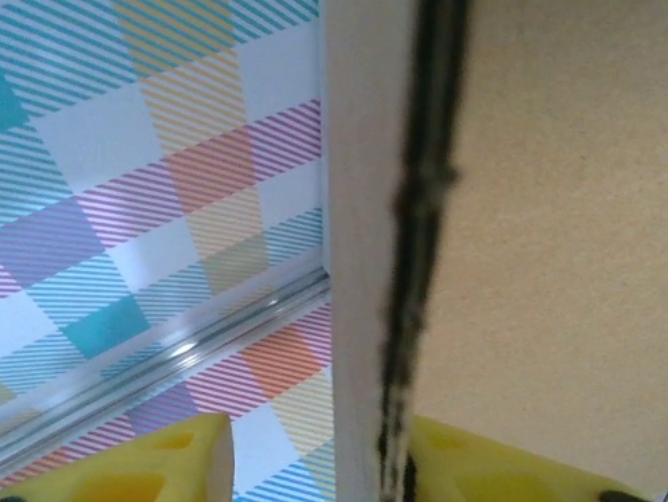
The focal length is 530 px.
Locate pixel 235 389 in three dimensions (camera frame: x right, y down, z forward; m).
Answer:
(-0.138, 0.193, 0.729)

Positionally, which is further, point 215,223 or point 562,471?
point 215,223

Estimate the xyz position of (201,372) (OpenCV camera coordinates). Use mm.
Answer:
(-189, 173, 744)

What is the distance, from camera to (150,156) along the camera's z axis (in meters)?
0.476

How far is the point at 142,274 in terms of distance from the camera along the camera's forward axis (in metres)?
0.590

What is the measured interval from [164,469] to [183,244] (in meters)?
0.542

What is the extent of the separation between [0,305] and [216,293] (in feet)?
0.869

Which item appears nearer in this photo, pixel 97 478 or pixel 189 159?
pixel 97 478

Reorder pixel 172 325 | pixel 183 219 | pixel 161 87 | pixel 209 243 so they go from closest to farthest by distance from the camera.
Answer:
pixel 161 87 < pixel 183 219 < pixel 209 243 < pixel 172 325

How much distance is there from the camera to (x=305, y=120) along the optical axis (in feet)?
1.813

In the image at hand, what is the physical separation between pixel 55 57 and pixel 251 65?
16.4 centimetres

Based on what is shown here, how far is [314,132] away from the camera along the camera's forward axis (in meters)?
0.573

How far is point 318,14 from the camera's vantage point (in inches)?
18.12

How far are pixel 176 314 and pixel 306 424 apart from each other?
227 mm

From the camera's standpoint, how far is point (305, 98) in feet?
1.737

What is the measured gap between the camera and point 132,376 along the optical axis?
709 mm

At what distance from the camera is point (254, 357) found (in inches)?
29.84

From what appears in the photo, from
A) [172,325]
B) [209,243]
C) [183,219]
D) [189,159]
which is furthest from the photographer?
[172,325]

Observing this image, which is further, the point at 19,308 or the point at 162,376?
the point at 162,376

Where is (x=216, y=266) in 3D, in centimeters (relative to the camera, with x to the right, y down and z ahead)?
(-14.8, 1.9, 65.8)

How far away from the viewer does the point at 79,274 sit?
53.3 cm

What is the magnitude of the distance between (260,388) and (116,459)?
682 mm

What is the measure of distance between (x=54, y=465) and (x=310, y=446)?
0.336 meters
